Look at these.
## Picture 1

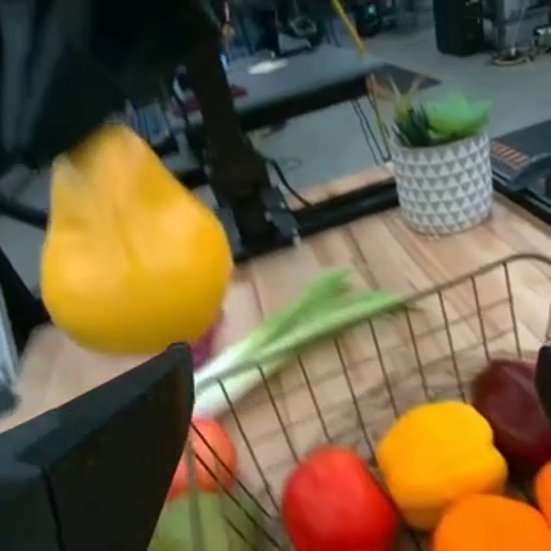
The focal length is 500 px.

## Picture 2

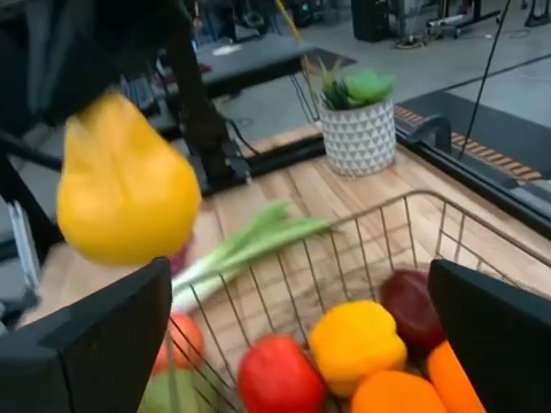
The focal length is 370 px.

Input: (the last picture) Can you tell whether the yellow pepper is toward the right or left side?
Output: right
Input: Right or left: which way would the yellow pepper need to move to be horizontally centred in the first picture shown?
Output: left
